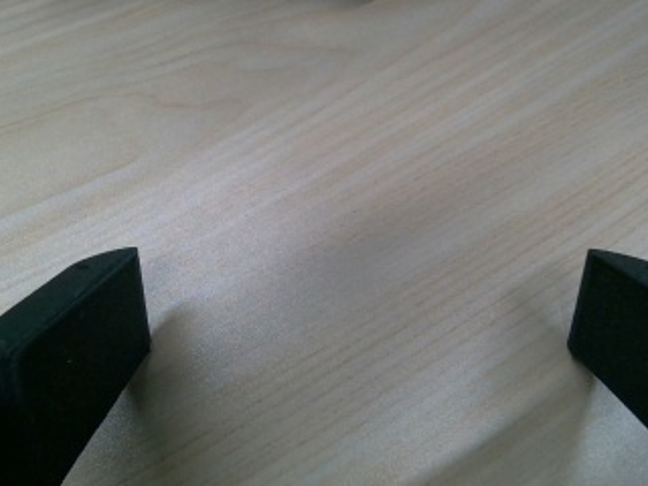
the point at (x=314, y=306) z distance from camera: 5 in
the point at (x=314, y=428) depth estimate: 4 in
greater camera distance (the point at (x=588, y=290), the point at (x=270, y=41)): the point at (x=270, y=41)
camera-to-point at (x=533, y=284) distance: 5 in
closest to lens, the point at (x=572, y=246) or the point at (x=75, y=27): the point at (x=572, y=246)
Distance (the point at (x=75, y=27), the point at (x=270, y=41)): 3 in
